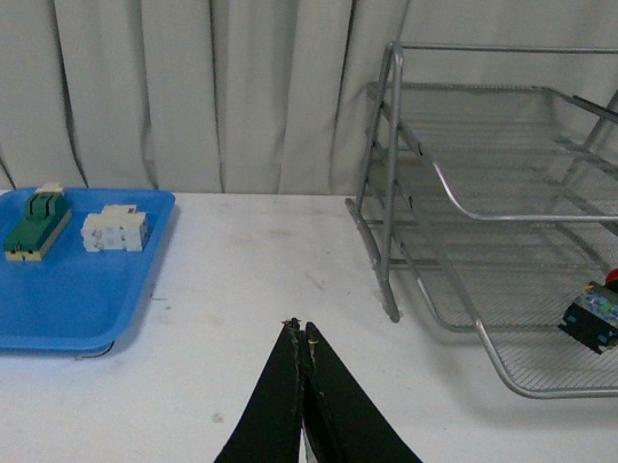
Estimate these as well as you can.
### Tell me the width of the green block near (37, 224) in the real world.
5.6 centimetres.

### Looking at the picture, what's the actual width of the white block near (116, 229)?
8.3 centimetres.

